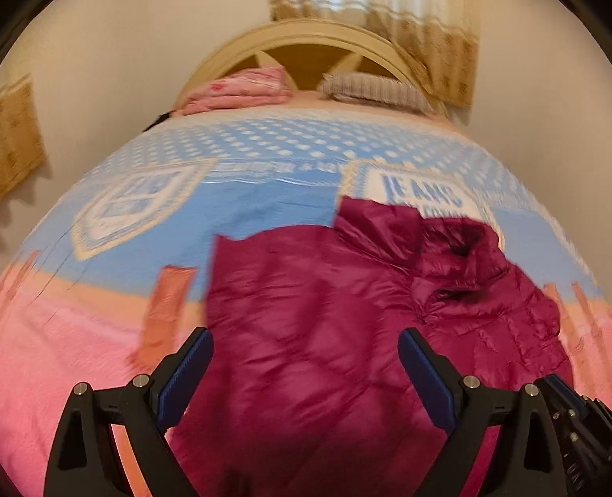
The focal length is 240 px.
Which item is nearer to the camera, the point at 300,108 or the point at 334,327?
the point at 334,327

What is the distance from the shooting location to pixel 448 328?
0.195m

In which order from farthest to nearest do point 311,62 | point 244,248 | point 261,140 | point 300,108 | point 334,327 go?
point 311,62
point 300,108
point 261,140
point 244,248
point 334,327

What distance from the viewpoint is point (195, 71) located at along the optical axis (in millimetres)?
1194

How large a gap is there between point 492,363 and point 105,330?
15.89 inches

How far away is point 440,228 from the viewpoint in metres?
0.293

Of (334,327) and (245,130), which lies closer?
(334,327)

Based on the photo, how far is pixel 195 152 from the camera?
548 millimetres

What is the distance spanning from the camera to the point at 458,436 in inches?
1.57

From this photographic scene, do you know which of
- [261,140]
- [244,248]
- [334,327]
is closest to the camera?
[334,327]

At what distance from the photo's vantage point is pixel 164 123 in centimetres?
89.7

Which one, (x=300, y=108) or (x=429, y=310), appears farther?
(x=300, y=108)

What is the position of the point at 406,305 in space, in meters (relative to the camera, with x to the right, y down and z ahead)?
(0.098, 0.054, 0.219)

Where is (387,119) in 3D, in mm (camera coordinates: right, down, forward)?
(334, -532, 864)

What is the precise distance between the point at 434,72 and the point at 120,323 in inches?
69.48

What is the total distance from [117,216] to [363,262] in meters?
0.431

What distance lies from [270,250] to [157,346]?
0.154 meters

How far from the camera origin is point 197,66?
119.1cm

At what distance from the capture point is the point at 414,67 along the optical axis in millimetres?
1089

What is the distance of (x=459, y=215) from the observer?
0.377 m

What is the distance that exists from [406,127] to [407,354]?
3.002 feet

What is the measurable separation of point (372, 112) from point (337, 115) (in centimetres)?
21.2

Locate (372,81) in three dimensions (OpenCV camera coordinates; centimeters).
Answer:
(34.7, -87.0, 102.6)
